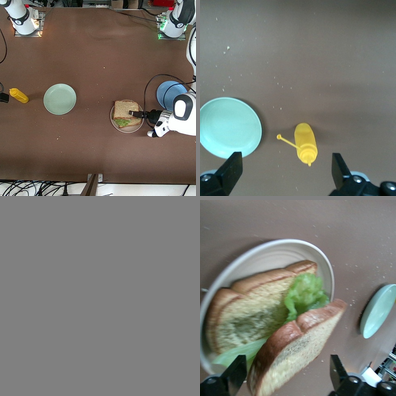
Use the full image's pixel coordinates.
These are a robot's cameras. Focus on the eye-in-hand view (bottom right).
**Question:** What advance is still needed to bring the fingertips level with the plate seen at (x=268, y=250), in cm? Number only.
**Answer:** 1

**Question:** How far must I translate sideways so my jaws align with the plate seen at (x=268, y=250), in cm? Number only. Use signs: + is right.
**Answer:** -2

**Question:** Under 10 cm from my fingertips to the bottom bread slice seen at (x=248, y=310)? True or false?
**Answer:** true

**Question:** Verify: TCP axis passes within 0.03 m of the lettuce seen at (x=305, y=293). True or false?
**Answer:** false

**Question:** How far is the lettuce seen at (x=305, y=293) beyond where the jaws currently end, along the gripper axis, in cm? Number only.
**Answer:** 4

